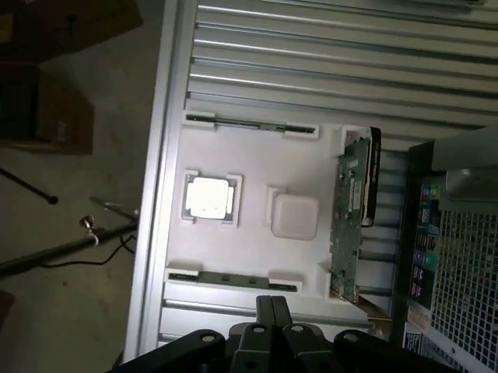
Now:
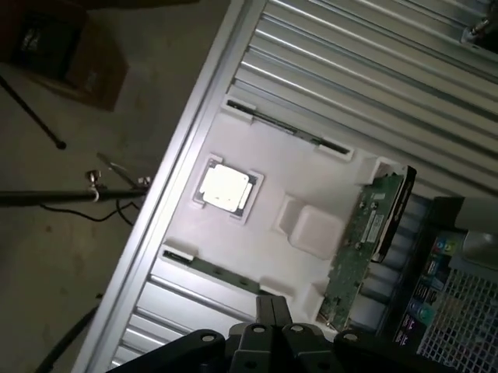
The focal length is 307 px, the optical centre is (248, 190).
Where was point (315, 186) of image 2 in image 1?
[294, 171]
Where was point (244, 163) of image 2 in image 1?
[220, 169]
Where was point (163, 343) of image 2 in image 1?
hidden
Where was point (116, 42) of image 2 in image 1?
[75, 86]
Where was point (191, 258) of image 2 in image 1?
[196, 273]
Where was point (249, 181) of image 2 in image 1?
[229, 185]
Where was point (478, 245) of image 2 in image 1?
[459, 182]
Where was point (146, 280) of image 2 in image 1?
[162, 306]
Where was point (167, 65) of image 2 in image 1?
[131, 94]
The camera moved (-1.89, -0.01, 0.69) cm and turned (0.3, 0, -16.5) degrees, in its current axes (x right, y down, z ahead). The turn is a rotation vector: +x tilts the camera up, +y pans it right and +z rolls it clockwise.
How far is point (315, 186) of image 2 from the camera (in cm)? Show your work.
Same point in image 1: (294, 171)
Lens distortion: small
Corrected for the turn = (294, 171) rotated by (-0.3, 0, 16.5) degrees = (297, 186)
Shift in x = 297 - 315 = -18 px
Pixels from centre = 297 - 248 = 49 px
Depth = (focal length * move right - pixels from centre * move ahead) / shift = (307 * (-1.89) - 49 * 0.69) / (-18) = (-580.23 - 33.81) / (-18) = -614.04 / (-18) = 34.1 cm
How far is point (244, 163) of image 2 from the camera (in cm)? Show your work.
Same point in image 1: (220, 169)
Lens distortion: small
Corrected for the turn = (220, 169) rotated by (-0.3, 0, 16.5) degrees = (227, 164)
Shift in x = 227 - 244 = -17 px
Pixels from centre = 227 - 248 = -21 px
Depth = (focal length * move right - pixels from centre * move ahead) / shift = (307 * (-1.89) - (-21) * 0.69) / (-17) = (-580.23 - (-14.49)) / (-17) = -565.74 / (-17) = 33.3 cm
